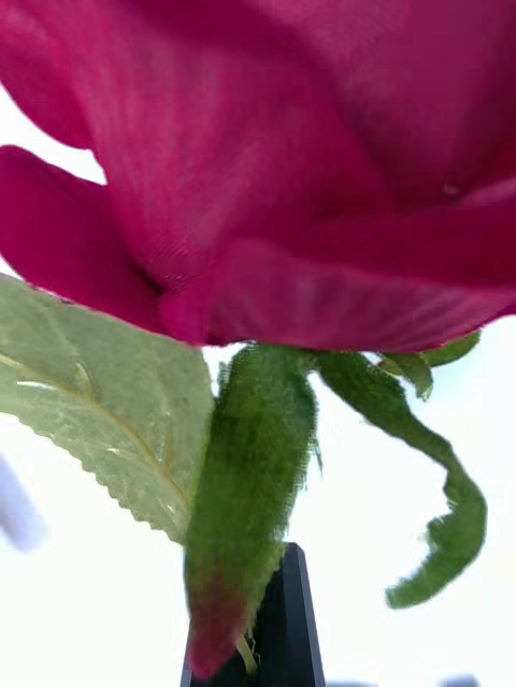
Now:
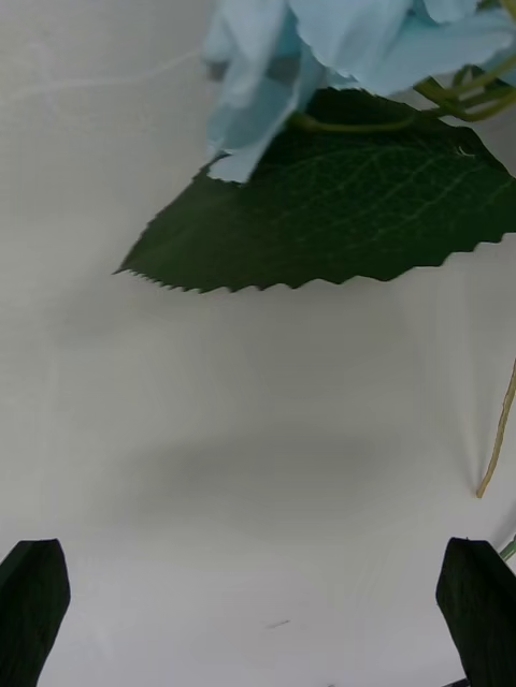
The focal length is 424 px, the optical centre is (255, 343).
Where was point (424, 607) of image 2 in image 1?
out of view
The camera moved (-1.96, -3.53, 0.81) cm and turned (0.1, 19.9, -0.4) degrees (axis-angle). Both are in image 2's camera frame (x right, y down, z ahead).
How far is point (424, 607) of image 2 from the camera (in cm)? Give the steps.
Same point in image 1: out of view, so can't triangulate
Estimated depth ≈ 26.9 cm
